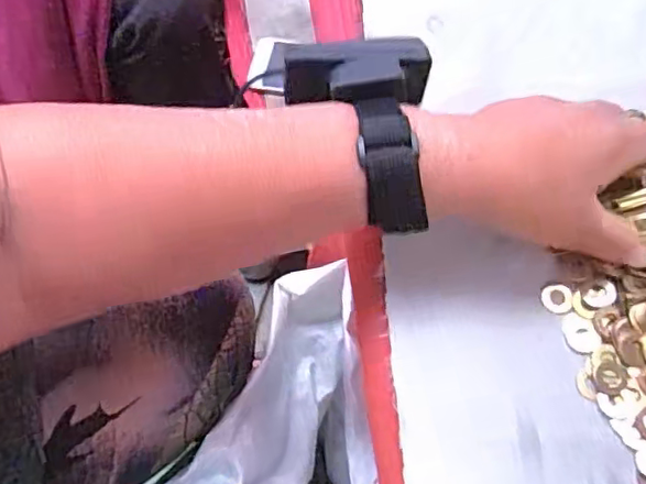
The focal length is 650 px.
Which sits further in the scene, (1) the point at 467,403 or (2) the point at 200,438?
(2) the point at 200,438

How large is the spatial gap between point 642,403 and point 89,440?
0.292 metres

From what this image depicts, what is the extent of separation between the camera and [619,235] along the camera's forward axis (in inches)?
12.31

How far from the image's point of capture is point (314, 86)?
0.978 feet

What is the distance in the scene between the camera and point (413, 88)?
0.982ft

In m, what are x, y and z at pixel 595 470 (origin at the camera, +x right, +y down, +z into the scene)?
(0.125, 0.105, 0.292)

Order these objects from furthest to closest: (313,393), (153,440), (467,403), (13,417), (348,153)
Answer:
1. (313,393)
2. (153,440)
3. (13,417)
4. (467,403)
5. (348,153)

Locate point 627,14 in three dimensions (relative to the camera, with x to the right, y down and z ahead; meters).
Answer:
(0.201, -0.150, 0.417)

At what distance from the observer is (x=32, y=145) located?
27.4cm

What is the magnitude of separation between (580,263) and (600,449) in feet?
0.305

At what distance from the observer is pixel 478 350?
0.324 m

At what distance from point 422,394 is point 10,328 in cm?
19.1

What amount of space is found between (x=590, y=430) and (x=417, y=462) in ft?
0.276

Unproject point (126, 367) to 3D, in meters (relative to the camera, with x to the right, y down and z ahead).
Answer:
(-0.110, 0.070, 0.366)

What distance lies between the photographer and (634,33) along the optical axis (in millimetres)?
410

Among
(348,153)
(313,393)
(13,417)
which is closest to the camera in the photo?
(348,153)

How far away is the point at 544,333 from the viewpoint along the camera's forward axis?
0.325 metres

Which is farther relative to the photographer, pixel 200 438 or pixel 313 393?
pixel 313 393

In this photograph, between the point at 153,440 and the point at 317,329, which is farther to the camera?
the point at 317,329

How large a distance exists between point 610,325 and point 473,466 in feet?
0.326

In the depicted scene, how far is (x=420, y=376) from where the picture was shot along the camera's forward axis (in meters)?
0.317

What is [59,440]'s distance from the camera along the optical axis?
1.186 ft

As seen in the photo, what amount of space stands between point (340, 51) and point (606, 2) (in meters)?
0.227
